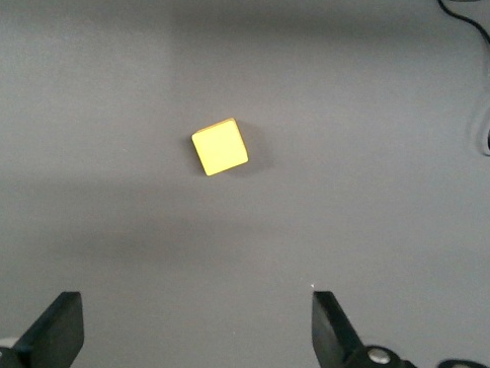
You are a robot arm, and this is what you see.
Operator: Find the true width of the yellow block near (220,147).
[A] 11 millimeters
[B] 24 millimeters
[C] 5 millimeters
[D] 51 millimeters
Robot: [D] 51 millimeters
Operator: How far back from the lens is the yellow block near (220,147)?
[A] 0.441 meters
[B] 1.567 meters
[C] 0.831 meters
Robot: [A] 0.441 meters
